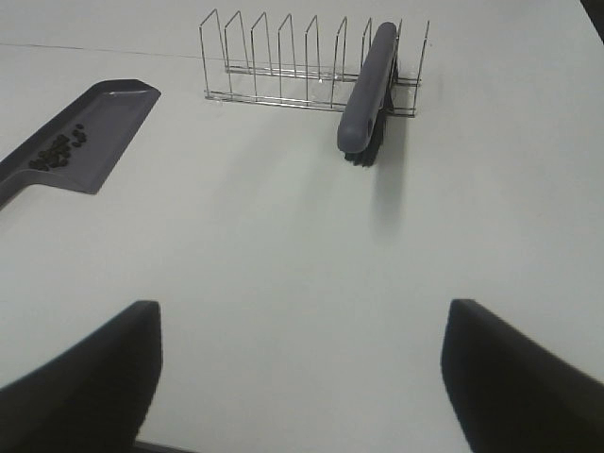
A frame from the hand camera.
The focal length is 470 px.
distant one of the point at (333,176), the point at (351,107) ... point at (333,176)
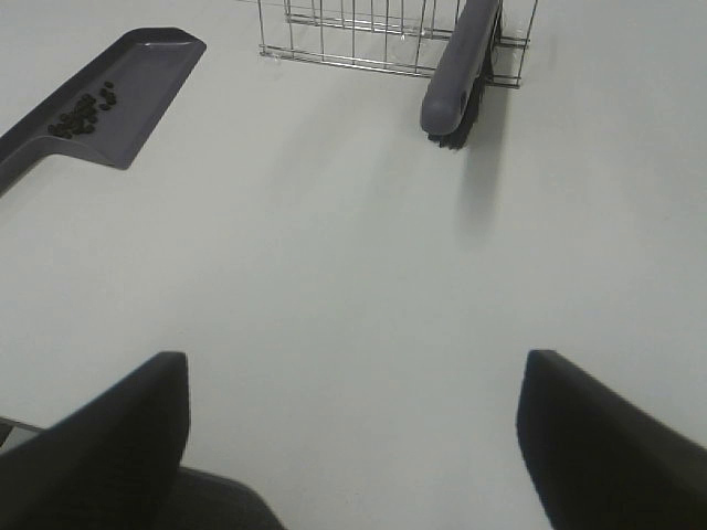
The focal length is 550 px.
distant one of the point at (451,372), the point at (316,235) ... point at (316,235)
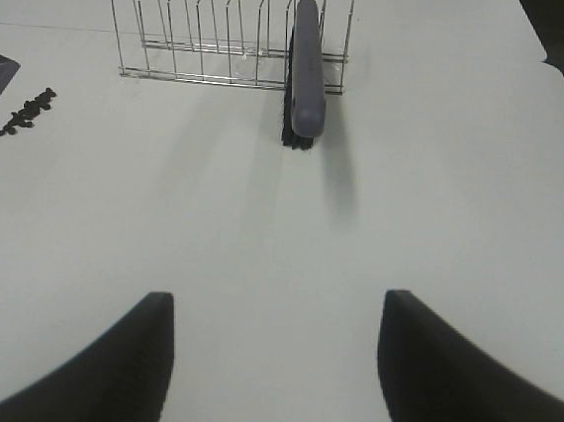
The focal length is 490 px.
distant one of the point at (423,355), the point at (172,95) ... point at (172,95)
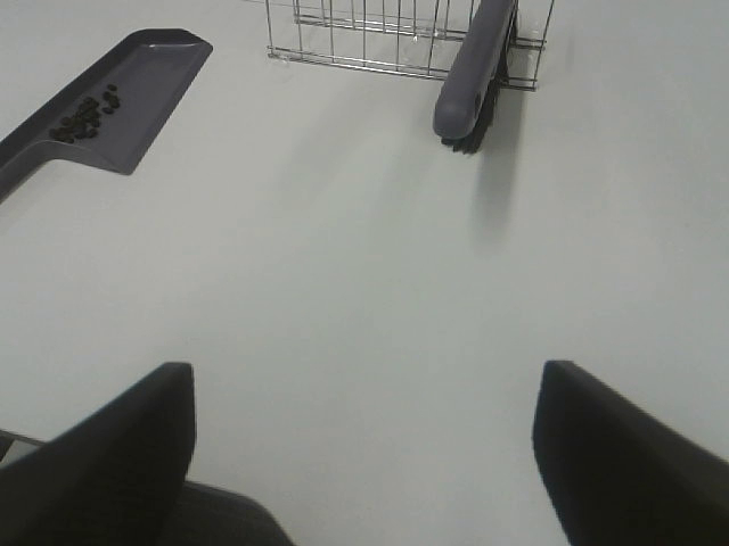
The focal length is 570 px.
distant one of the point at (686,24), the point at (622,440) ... point at (686,24)
